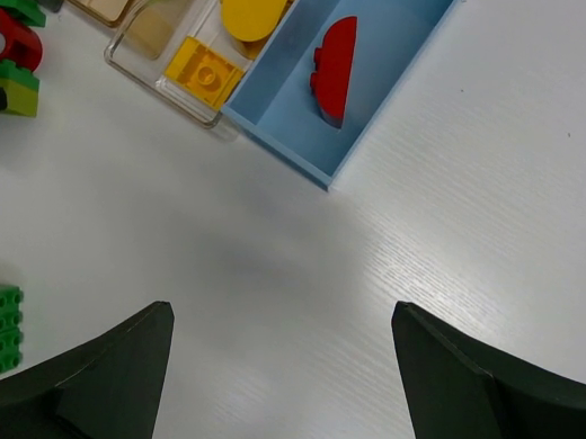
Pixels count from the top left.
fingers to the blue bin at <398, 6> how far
It's 252 mm.

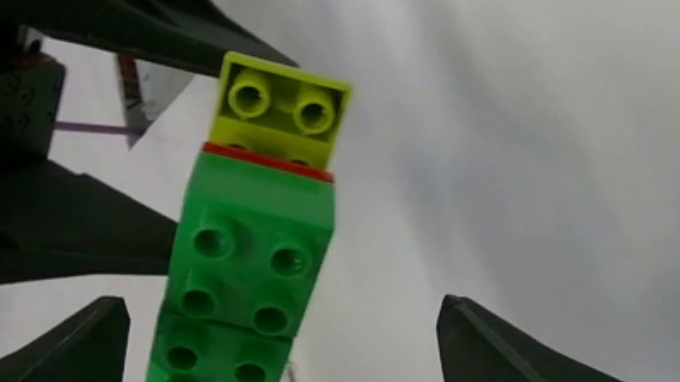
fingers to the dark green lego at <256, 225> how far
It's 23 mm.

